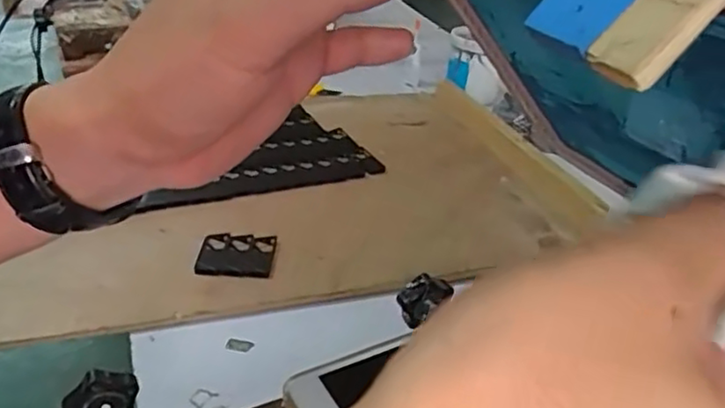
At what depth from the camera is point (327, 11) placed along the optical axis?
20.7 cm

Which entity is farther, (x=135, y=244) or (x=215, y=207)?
(x=215, y=207)

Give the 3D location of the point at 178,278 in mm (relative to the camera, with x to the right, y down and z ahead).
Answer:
(-144, 58, 505)

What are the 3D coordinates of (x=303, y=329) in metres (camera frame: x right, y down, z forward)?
(-0.044, 0.094, 0.483)

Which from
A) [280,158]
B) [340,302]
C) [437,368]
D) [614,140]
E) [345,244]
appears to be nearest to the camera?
[437,368]

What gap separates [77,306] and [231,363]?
0.401ft

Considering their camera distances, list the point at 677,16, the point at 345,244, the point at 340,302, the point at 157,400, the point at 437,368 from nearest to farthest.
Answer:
the point at 677,16 < the point at 437,368 < the point at 157,400 < the point at 340,302 < the point at 345,244

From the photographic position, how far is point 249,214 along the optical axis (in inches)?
23.18

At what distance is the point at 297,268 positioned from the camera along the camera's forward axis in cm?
53.4

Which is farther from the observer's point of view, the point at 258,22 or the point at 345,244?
the point at 345,244

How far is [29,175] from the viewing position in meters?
0.240

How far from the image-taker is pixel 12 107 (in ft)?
0.803

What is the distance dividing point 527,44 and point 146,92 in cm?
15.0

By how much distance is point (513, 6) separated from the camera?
9.39 inches

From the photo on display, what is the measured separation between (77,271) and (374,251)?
0.238 metres

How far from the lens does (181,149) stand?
0.228 metres

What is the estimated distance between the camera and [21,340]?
0.437 m

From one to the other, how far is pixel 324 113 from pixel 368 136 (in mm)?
75

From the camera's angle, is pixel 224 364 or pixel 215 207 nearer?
pixel 224 364

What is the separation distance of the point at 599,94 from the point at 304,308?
31.4 cm

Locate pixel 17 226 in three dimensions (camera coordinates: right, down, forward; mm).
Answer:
(-137, 9, 256)

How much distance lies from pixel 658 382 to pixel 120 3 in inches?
35.83

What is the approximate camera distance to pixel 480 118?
804 mm
